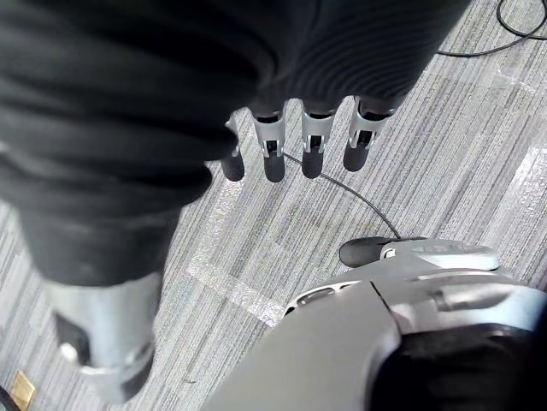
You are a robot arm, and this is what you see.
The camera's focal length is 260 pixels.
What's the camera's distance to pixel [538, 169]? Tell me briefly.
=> I'd estimate 49.1 centimetres.
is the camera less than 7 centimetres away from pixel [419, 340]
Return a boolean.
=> false
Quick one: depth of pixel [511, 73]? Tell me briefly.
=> The depth is 51.2 centimetres.
